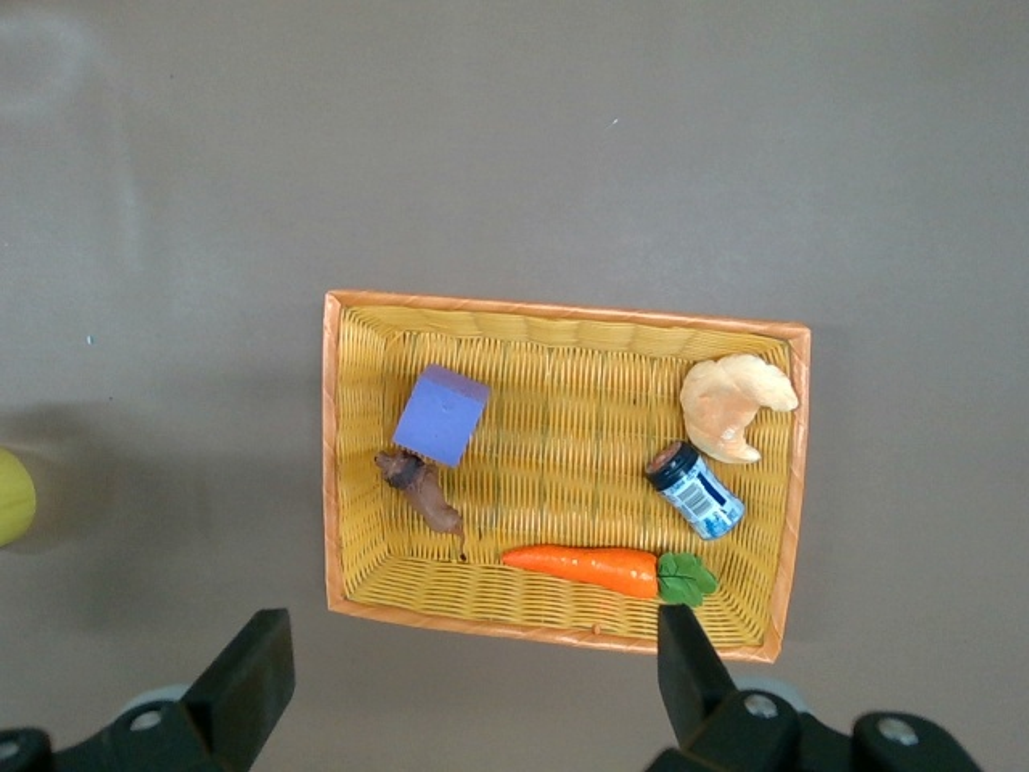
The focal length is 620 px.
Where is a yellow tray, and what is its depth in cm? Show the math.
Location: (565, 332)
Edge pixels: (323, 457), (802, 495)
Size in the image = sqrt((802 - 323)**2 + (495 - 457)**2) = 481 px
Real size ~ 39.5 cm
Distance = focal length * real size / size in the image = 620 * 39.5 / 481 = 50.9 cm
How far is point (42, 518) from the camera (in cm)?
63.8
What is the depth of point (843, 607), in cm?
57.3
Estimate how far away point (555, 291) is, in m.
0.561
